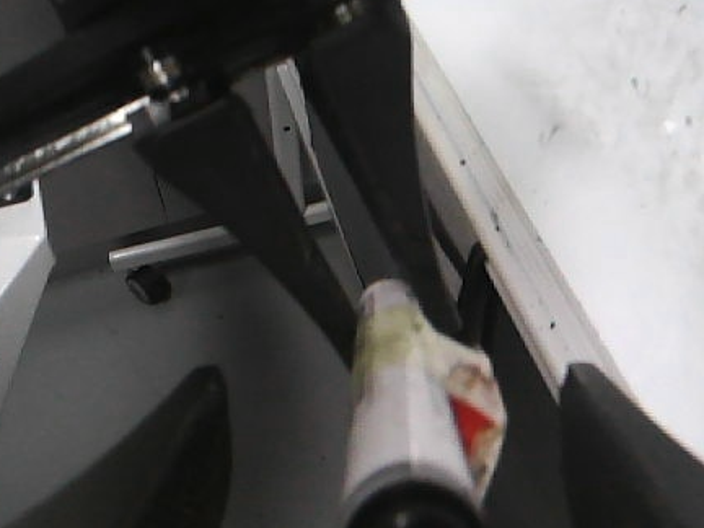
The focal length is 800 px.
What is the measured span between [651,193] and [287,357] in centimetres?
108.6

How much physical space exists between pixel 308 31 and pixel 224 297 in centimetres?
123.7

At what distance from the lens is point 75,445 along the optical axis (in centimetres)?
124.2

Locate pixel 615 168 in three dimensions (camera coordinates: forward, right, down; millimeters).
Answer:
(263, 89, -32)

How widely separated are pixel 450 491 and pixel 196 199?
0.09 meters

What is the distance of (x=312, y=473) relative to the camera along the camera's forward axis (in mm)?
1198

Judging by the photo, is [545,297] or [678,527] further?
[545,297]

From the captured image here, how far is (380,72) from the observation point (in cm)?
16.2

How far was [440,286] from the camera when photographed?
17.1 cm

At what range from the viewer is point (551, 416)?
0.27 metres

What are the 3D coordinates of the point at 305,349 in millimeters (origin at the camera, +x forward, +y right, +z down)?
(1312, -74, 137)

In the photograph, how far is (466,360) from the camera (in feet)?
0.44

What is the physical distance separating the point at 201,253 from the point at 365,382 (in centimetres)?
132.8

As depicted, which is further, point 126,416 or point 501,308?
point 126,416

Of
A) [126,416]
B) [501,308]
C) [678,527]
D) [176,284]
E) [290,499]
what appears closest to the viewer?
[678,527]

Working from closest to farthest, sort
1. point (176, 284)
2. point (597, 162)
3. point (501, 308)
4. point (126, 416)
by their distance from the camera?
point (597, 162) → point (501, 308) → point (126, 416) → point (176, 284)

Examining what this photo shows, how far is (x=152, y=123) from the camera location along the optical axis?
154mm

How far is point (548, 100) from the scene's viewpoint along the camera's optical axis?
0.29 metres

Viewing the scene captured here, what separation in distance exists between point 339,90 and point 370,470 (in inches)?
3.53

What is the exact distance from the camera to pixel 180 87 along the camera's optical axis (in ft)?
0.50

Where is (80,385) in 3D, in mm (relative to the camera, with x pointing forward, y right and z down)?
(1296, -420, 186)

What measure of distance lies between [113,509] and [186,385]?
3.2cm

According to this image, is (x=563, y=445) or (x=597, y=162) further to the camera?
(x=597, y=162)
